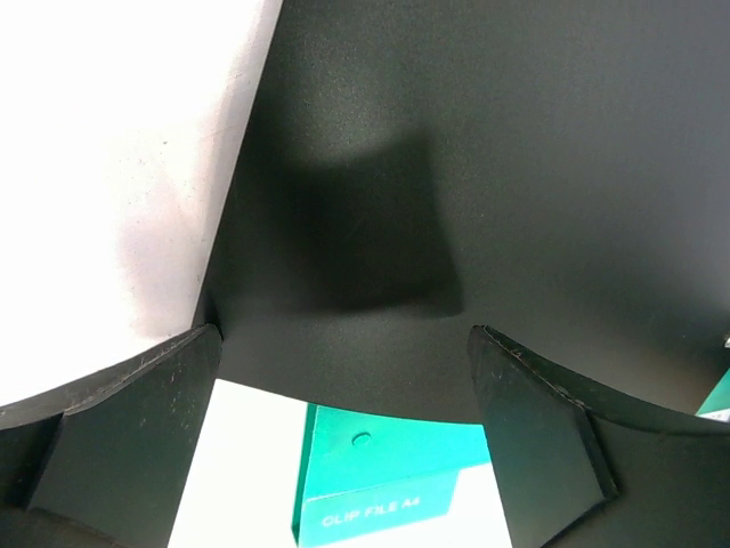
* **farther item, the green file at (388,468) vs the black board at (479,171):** the green file
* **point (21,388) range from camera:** 13.8 cm
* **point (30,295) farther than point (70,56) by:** 2.6 cm
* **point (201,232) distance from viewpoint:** 12.8 cm
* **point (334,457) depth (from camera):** 19.6 cm
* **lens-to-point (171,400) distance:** 11.2 cm
